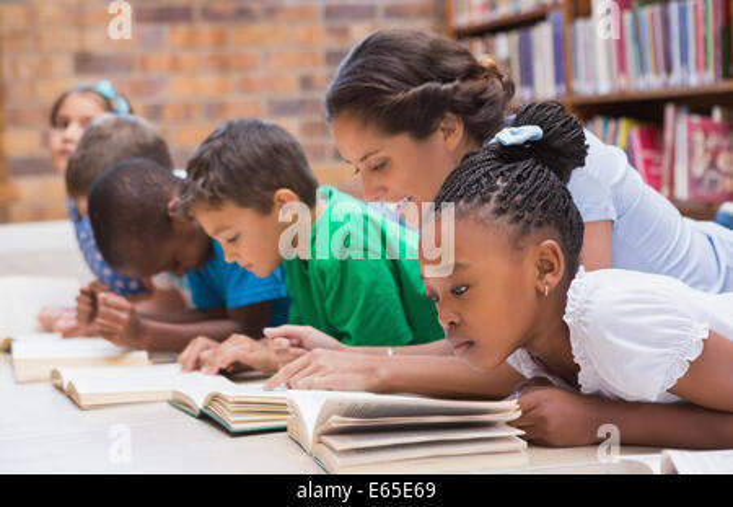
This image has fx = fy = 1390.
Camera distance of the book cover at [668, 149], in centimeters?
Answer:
306.6 cm
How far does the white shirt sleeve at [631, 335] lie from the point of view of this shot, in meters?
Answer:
1.303 m
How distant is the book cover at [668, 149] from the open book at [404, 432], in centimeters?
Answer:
191.0 cm
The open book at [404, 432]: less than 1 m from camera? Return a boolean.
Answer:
false
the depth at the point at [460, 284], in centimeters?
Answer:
136.4 cm
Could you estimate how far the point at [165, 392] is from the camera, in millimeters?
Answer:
1648 mm
